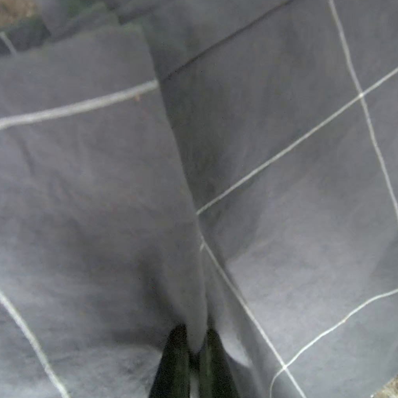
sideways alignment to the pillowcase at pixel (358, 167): 7 cm right.
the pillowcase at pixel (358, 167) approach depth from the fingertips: 4 cm.
